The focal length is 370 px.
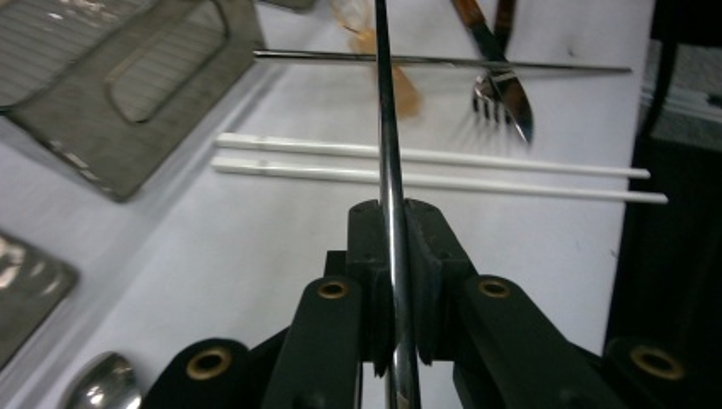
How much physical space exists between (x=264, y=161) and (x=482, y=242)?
0.423 ft

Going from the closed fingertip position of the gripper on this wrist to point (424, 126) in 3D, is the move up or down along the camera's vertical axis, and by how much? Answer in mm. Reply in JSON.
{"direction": "up", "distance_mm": 55}

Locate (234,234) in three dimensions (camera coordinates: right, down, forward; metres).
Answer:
(-0.068, 0.016, 0.198)

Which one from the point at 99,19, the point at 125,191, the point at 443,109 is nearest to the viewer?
the point at 125,191

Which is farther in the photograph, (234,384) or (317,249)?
(317,249)

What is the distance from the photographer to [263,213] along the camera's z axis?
204 millimetres

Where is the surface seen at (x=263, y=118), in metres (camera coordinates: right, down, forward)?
(-0.063, -0.056, 0.238)

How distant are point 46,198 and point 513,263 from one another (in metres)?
0.265

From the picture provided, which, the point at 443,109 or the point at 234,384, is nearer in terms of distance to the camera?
the point at 234,384

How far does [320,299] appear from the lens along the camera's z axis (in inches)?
2.75

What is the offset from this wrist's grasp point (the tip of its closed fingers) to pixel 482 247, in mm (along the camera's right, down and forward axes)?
(52, 14, 73)

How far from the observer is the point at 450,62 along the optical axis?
234mm

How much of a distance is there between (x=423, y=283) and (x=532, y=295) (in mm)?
118

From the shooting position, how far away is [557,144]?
0.708 ft

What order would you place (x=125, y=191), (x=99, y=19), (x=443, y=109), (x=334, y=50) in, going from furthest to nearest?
1. (x=99, y=19)
2. (x=334, y=50)
3. (x=443, y=109)
4. (x=125, y=191)

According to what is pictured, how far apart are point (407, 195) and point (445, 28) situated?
5.86 inches

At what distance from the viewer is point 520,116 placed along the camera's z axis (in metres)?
0.219

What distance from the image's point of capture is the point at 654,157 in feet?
0.910

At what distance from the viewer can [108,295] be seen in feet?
0.605

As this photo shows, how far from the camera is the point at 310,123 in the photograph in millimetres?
234

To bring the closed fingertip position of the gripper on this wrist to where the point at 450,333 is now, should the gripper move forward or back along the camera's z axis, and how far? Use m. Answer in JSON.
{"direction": "back", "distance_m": 0.037}

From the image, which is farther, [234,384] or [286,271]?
[286,271]

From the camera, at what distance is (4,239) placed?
18.8 cm

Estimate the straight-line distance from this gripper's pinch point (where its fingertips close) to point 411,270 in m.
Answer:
0.026

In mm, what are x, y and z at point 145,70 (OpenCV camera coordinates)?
(-110, -69, 188)

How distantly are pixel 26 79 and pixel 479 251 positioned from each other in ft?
1.098

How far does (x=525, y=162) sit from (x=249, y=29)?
0.193 metres
